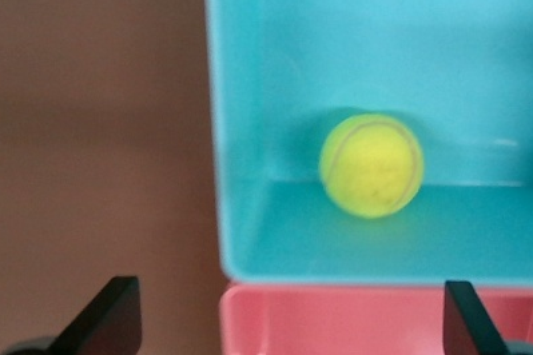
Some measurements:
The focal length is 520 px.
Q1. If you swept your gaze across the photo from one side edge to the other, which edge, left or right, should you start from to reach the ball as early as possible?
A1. right

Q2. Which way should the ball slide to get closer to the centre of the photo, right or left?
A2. left

